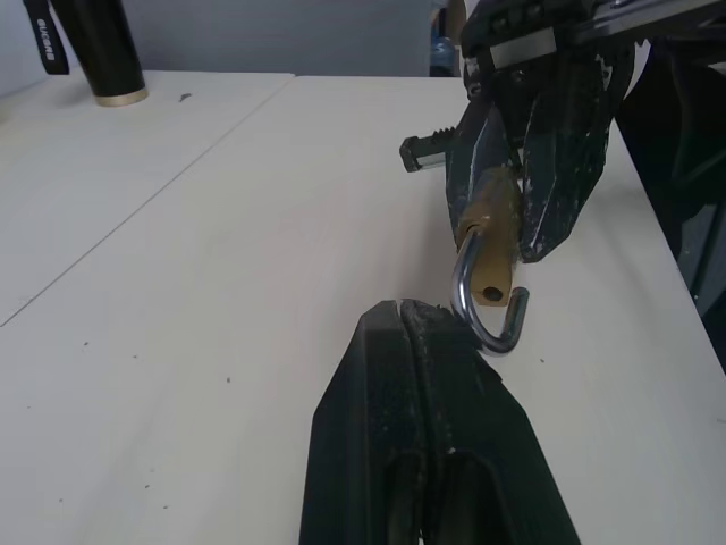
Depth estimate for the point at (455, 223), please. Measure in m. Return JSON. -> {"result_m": 0.117}
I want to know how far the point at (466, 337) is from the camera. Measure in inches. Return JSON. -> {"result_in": 3.0}
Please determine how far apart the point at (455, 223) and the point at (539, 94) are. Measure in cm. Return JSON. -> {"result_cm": 4.9}
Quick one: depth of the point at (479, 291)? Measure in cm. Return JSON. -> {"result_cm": 10.5}
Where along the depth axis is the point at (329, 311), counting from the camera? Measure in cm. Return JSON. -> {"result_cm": 24.9}
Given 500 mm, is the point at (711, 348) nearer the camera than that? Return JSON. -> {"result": true}
